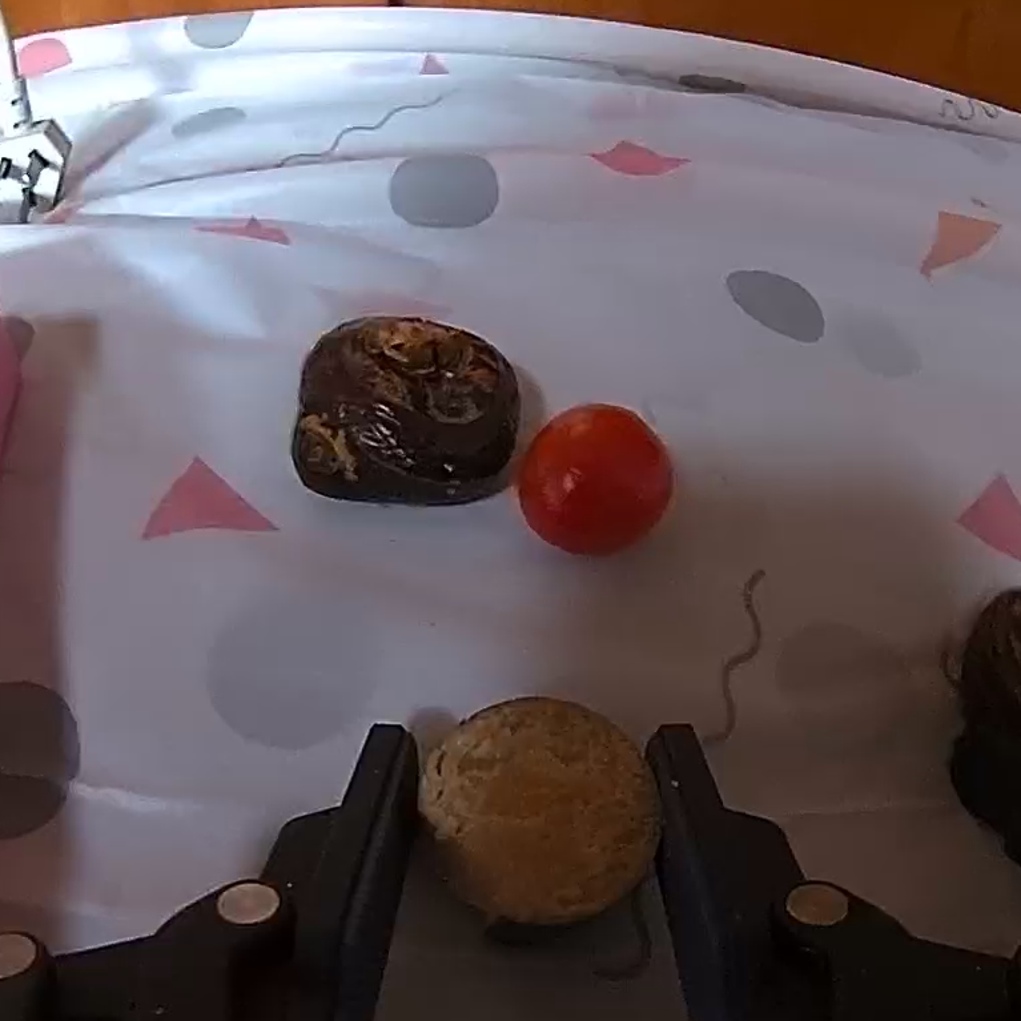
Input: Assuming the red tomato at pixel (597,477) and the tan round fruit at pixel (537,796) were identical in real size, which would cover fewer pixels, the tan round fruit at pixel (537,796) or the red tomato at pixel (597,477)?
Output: the red tomato
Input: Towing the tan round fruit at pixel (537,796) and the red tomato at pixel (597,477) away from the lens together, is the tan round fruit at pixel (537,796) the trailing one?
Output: yes
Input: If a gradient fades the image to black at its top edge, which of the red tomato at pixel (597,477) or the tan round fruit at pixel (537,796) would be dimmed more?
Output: the red tomato
